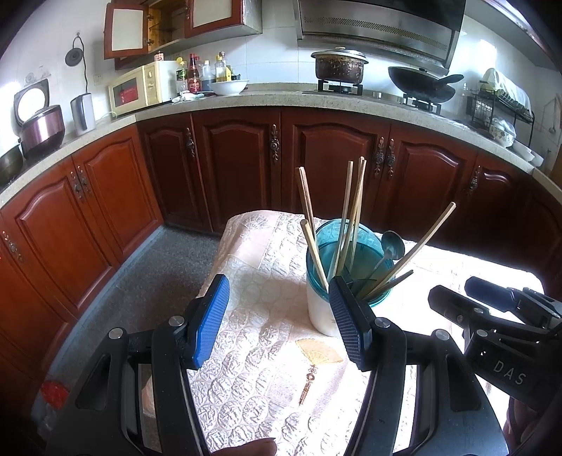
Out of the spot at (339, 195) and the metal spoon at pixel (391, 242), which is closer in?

The metal spoon at pixel (391, 242)

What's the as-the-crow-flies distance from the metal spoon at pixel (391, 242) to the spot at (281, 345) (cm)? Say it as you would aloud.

Twenty-one centimetres

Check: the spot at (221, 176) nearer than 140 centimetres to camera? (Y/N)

Y

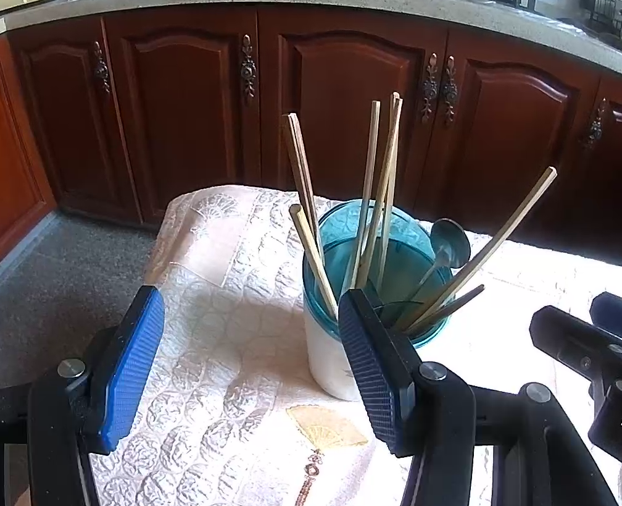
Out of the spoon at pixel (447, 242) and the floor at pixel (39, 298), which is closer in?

The spoon

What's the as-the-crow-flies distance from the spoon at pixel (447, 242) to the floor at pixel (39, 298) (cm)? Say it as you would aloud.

One hundred seventeen centimetres

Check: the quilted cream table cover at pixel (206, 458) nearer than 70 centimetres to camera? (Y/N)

Y

